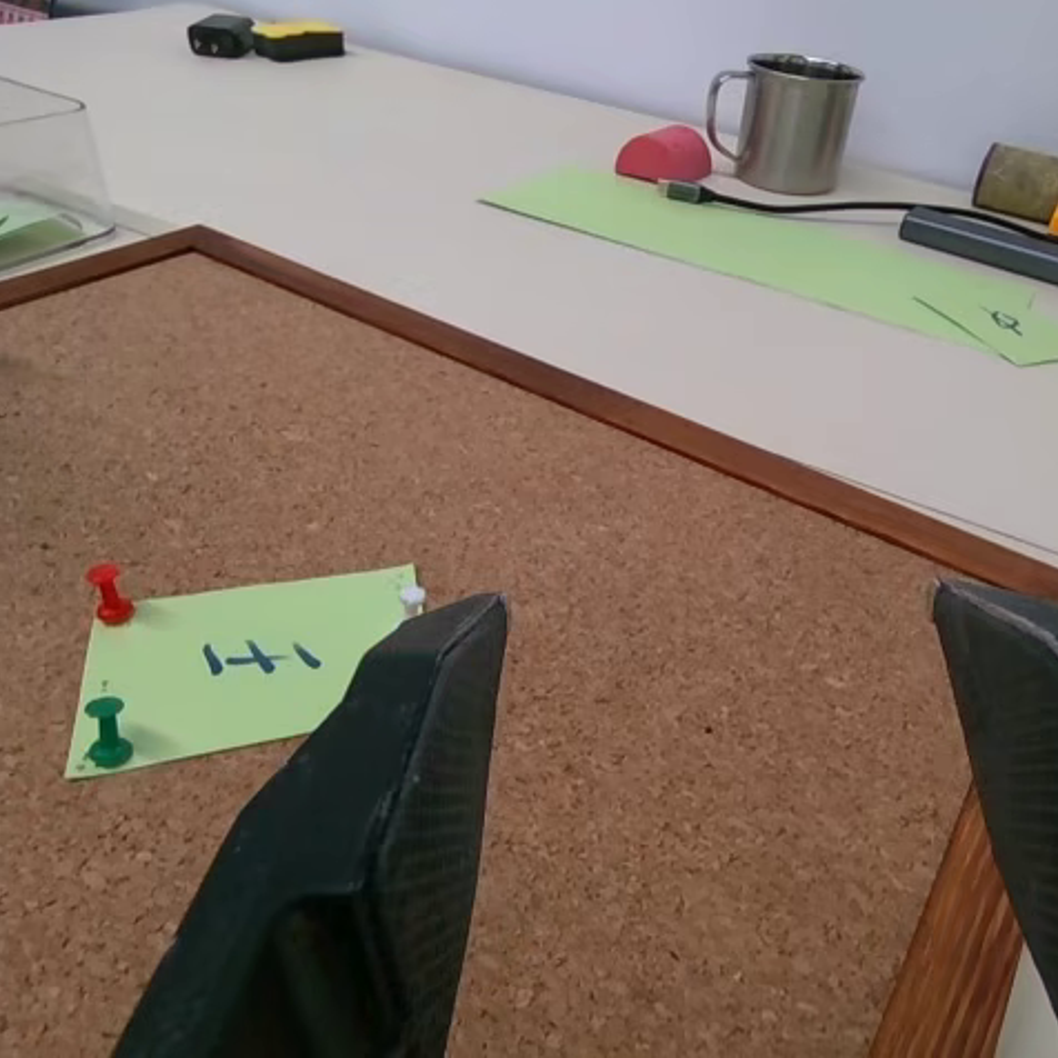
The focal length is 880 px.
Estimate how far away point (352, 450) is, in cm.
27.3
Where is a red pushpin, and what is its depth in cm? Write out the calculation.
Position in the image: (110, 590)
Endpoints: (103, 563), (118, 623)
Span in the image = √((118 − 103)² + (623 − 563)²) = 62 px
Actual span ≈ 1.5 cm
Depth = focal length × actual span / span in the image = 880 × 1.5 / 62 = 21.3 cm
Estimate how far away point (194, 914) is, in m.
0.059
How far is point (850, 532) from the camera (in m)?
0.267
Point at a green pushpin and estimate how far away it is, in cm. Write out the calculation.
Position in the image: (110, 730)
Endpoints: (108, 696), (108, 767)
Span in the image = 767 − 696 = 71 px
Actual span ≈ 1.5 cm
Depth = focal length × actual span / span in the image = 880 × 1.5 / 71 = 18.6 cm
